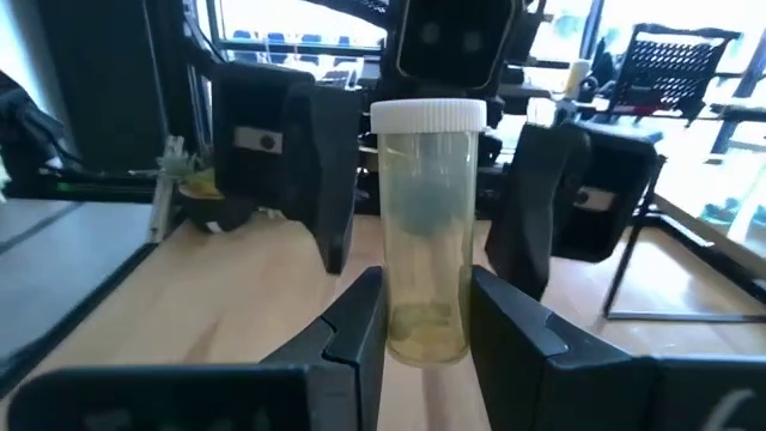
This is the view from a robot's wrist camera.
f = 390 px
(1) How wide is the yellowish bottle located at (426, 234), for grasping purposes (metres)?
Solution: 0.022 m
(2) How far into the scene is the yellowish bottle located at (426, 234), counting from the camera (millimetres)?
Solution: 89 mm
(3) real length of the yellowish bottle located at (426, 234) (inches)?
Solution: 2.5 in
